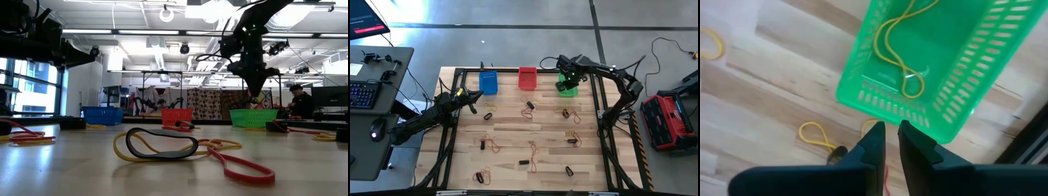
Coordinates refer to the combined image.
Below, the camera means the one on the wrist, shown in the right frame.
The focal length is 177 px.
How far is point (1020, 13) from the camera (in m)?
0.136
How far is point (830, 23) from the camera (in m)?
0.179
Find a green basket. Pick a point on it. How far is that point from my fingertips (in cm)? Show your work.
Where the fingertips would meet: pixel (894, 128), depth ≈ 10.9 cm
Green basket: pixel (955, 103), depth ≈ 16.8 cm
Forward = object depth - fingertip depth = 16.8 - 10.9 = 5.9 cm
Right of the fingertips ≈ 6.4 cm
Down from the fingertips ≈ -1.3 cm
Total distance = √(forward² + right² + down²) = √(5.9² + 6.4² + (-1.3)²) = 8.8 cm
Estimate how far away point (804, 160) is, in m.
0.241
